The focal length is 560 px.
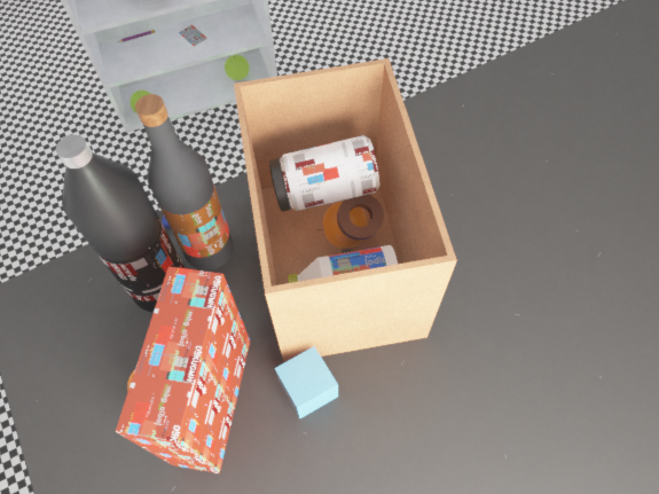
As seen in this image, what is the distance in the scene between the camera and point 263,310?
31.30 inches

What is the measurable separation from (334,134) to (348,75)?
109mm

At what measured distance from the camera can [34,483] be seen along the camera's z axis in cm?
67.8

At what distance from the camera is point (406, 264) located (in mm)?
580

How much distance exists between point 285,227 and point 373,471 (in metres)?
0.38

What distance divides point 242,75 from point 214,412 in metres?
1.50

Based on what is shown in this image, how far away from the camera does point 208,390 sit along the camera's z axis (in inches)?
23.13

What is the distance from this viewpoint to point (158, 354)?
548 mm

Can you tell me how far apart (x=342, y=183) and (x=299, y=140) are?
0.14 m

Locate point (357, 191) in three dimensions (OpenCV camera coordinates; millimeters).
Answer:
(35, -71, 734)

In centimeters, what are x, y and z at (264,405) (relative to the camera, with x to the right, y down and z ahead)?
(-8.7, 20.9, 72.6)

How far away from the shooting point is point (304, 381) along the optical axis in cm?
68.3

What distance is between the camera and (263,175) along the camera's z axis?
2.855 feet

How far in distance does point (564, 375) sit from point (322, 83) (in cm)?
49.7

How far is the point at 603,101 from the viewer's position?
0.98 metres

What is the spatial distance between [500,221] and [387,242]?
0.576ft

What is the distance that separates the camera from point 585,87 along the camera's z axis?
99.8cm

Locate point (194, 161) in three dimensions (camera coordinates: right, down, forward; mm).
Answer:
(-161, -102, 664)
